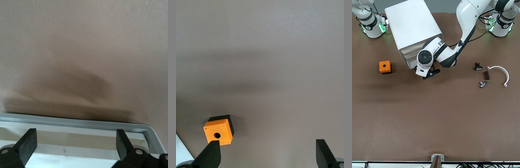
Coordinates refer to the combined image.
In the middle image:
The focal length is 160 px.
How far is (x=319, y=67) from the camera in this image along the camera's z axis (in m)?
0.520

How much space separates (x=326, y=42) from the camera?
0.494 meters

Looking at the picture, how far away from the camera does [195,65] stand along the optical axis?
1.783ft

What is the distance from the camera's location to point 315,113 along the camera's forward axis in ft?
1.864

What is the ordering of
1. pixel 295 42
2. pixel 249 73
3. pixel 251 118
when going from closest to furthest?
pixel 295 42, pixel 249 73, pixel 251 118

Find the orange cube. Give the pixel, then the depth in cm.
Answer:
[219,131], 54.0 cm

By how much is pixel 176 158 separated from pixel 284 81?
1.441 ft

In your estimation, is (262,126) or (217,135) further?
(262,126)

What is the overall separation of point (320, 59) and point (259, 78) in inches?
8.24

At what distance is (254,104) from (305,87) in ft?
0.608

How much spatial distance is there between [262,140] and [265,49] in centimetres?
33.5

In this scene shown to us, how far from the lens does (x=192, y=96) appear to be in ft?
1.888

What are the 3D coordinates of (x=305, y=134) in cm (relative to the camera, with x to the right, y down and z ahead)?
(17.3, 19.0, 59.7)

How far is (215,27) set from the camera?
0.506 meters

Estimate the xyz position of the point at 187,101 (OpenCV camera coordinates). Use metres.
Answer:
(-0.244, 0.058, 0.582)

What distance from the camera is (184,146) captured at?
24.85 inches

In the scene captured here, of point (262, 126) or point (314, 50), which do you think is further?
point (262, 126)

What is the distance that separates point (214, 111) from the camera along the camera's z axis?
23.17 inches
